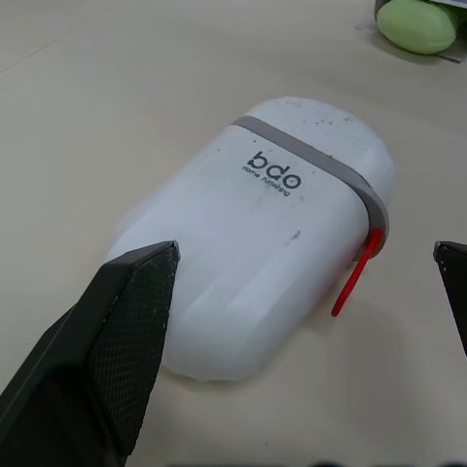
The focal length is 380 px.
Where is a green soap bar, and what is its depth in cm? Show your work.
Pixel: (420, 26)
Endpoints: (378, 17), (456, 34)
Apparent size = √((456 - 378)² + (34 - 17)²) = 80 px
Physical size ≈ 4.7 cm
Distance from the camera = focal length × physical size / apparent size = 380 × 4.7 / 80 = 22.3 cm
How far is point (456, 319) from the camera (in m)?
0.093
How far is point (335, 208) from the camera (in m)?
0.116
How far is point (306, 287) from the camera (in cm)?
10.7
